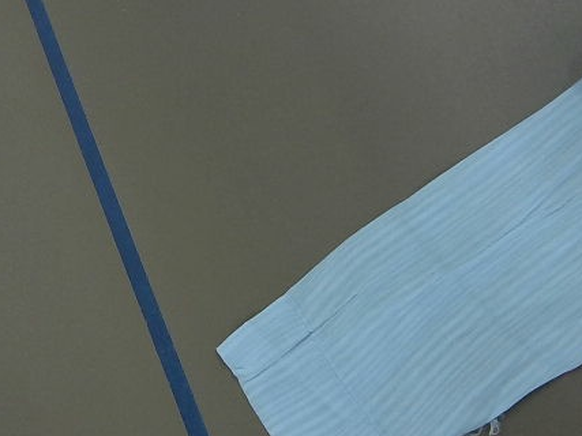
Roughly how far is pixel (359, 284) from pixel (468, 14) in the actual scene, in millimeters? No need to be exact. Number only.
182
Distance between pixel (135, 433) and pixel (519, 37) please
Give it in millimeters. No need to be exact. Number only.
320
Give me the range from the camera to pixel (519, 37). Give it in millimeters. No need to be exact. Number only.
390
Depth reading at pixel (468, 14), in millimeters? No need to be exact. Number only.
395
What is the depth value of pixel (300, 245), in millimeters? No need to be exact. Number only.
360
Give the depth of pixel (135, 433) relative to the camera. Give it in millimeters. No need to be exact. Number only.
334
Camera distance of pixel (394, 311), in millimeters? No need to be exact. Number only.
346
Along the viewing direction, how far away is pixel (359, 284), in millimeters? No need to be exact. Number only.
351
